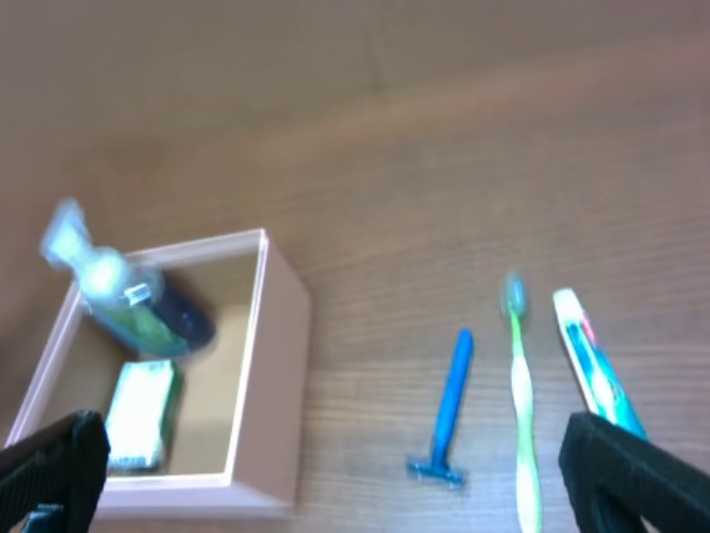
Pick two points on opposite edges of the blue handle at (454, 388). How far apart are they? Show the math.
Real size ≈ 10.3 cm
Edge pixels: (437, 460), (468, 330)
Size in the image = √((468 - 437)² + (460 - 330)²) = 134 px
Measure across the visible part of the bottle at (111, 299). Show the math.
Real size ≈ 5.9 cm
Edge pixels: (96, 318), (140, 265)
Size in the image = √((140 - 96)² + (318 - 265)²) = 69 px
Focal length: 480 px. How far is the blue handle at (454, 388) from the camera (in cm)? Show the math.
Distance = focal length × real size / size in the image = 480 × 10.3 / 134 = 36.9 cm
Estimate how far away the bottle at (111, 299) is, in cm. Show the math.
Distance = focal length × real size / size in the image = 480 × 5.9 / 69 = 41.0 cm
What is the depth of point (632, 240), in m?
0.39
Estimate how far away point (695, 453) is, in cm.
29.5
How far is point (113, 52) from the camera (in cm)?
59.3
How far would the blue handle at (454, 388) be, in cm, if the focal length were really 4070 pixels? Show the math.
Distance = focal length × real size / size in the image = 4070 × 10.3 / 134 = 312.8 cm
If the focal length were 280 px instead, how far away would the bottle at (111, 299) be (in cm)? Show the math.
Distance = focal length × real size / size in the image = 280 × 5.9 / 69 = 23.9 cm
